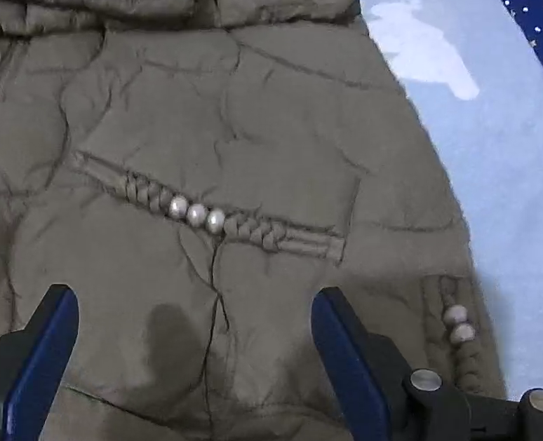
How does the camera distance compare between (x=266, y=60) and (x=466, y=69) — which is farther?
(x=466, y=69)

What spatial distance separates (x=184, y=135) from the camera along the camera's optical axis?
8.66 inches

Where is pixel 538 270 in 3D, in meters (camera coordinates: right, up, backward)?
(0.179, -0.037, -0.246)

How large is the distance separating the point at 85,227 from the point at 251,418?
0.11 m

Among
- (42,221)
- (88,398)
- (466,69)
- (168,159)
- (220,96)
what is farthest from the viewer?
(466,69)

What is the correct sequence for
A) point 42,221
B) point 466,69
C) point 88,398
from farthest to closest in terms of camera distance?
point 466,69
point 42,221
point 88,398

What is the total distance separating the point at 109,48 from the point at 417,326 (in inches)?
9.36

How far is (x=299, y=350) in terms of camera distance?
17.1cm

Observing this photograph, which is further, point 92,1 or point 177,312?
point 92,1

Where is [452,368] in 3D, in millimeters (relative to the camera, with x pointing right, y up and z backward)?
(83, -67, -175)

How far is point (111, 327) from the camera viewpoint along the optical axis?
168 mm

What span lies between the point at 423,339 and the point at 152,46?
229 mm

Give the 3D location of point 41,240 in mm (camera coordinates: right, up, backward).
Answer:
(-105, -11, -178)

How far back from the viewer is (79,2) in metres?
0.23

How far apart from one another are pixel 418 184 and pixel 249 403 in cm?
13.8

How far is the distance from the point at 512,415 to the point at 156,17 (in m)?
0.27

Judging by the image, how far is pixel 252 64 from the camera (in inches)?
10.04

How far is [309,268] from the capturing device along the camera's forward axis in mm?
190

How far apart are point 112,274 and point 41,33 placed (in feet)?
0.59

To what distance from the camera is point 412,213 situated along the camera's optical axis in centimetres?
21.2

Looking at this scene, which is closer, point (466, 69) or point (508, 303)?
point (508, 303)

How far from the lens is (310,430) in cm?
15.7

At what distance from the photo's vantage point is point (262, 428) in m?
0.16
